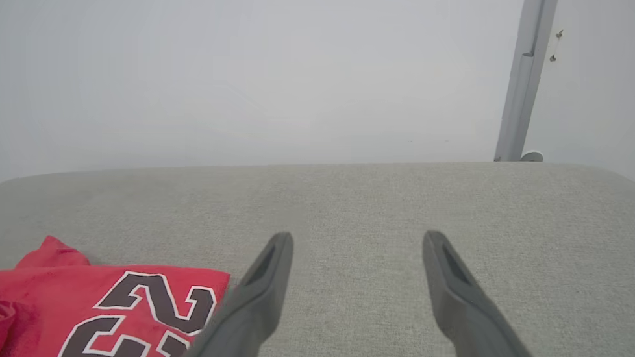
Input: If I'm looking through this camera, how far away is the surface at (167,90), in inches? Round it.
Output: 25 in.
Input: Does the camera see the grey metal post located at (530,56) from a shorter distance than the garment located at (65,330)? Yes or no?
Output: No.
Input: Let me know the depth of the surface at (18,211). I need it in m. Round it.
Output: 0.52 m.
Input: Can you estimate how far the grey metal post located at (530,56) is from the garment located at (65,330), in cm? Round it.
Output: 70 cm.
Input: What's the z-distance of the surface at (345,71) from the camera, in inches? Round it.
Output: 22 in.
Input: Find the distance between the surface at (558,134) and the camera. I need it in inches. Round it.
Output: 24 in.
